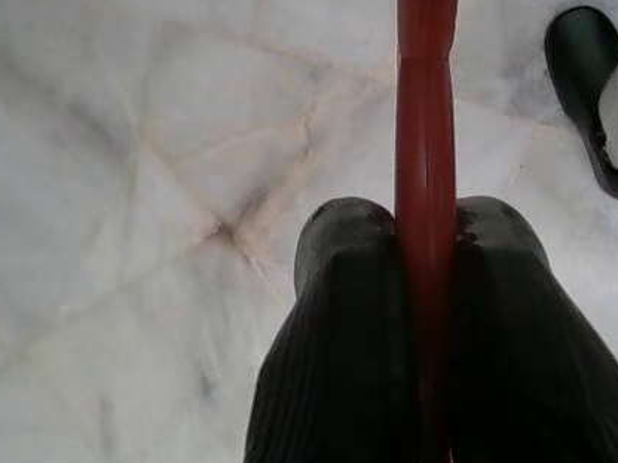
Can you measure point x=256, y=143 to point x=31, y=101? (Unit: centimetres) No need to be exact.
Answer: approx. 28 centimetres
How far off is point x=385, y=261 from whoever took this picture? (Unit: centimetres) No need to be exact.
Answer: approx. 7 centimetres
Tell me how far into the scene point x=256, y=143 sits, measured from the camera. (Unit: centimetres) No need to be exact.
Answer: approx. 65 centimetres
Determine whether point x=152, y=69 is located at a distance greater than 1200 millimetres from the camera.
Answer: no
